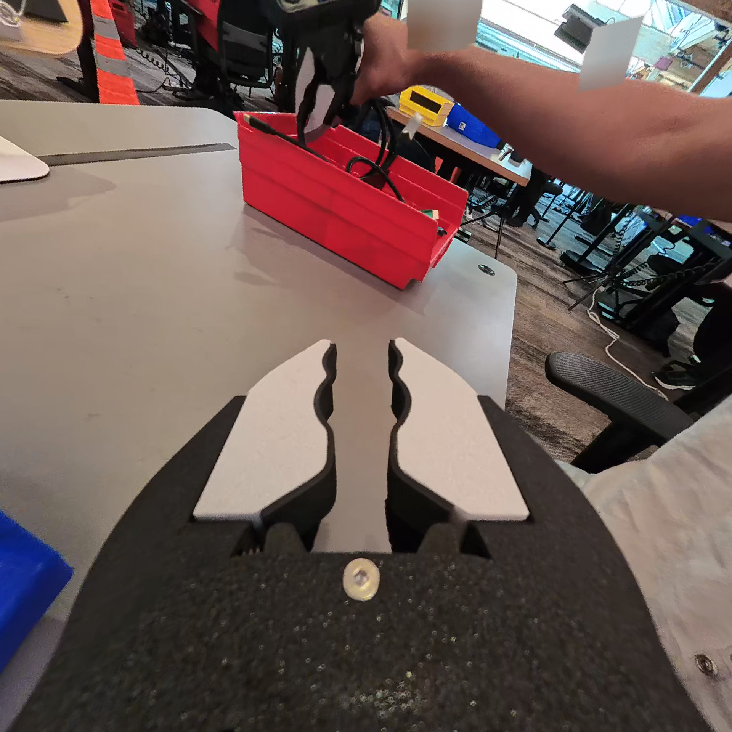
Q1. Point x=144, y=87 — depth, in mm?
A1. 2600 mm.

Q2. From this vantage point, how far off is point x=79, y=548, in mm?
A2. 153 mm.

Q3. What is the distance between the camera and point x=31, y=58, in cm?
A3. 222.7 cm.

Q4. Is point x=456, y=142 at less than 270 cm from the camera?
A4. Yep.

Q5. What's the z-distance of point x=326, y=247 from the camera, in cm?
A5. 42.9 cm.

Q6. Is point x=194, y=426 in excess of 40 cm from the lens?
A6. Nope.

